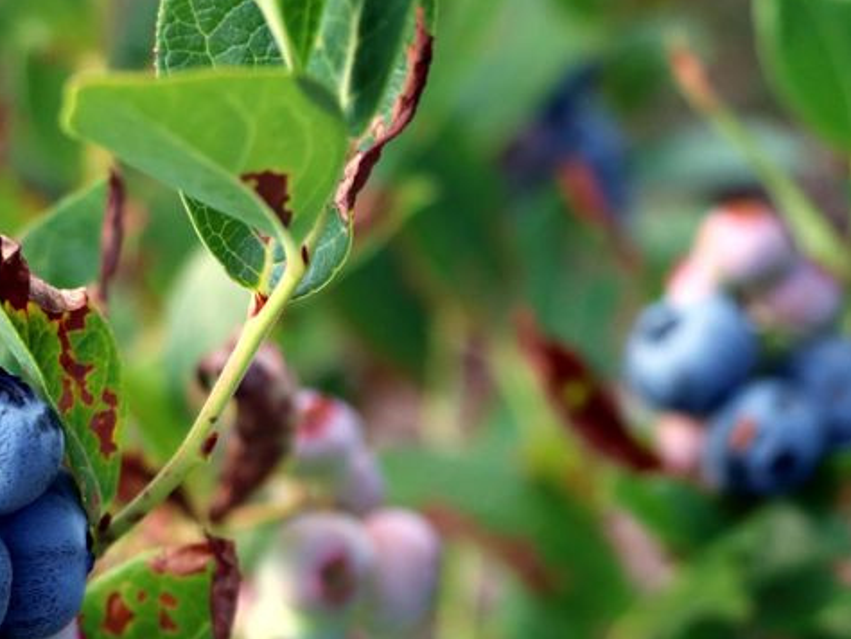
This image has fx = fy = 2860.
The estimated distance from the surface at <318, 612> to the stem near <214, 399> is 3.0 inches.
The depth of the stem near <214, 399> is 7.6 inches.
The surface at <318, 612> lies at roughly 10.6 inches from the camera.
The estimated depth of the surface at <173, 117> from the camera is 7.1 inches.
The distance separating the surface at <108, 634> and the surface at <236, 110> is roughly 2.0 inches.
